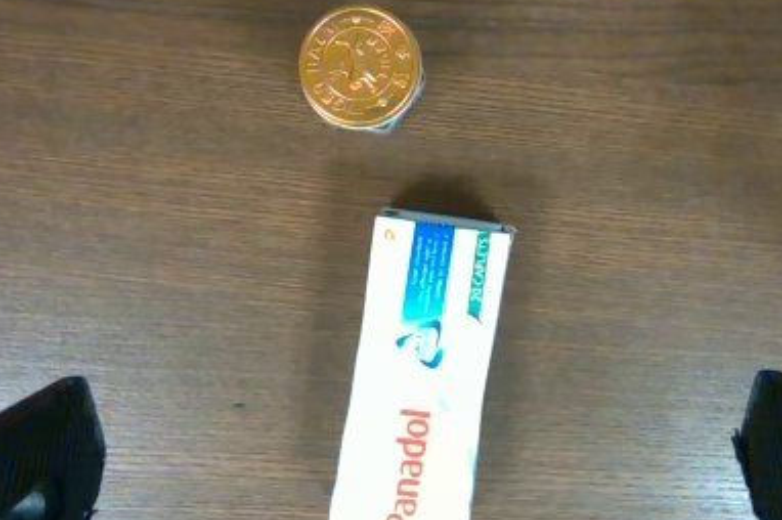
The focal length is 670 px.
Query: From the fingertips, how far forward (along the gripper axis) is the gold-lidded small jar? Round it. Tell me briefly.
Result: 14 cm or so.
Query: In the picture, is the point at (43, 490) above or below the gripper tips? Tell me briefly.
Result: The point at (43, 490) appears below the gripper tips in the picture.
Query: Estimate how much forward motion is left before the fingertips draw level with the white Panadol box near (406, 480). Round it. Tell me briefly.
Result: About 9 cm along the axis.
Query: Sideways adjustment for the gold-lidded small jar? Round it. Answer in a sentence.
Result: That's 2 cm to the left.
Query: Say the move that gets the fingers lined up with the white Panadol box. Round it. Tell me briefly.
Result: About 1 cm to the left and 13 cm down.
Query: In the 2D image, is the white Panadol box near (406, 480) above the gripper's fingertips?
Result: No.
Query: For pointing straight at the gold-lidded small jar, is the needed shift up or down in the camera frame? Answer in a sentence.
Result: That's a move up.
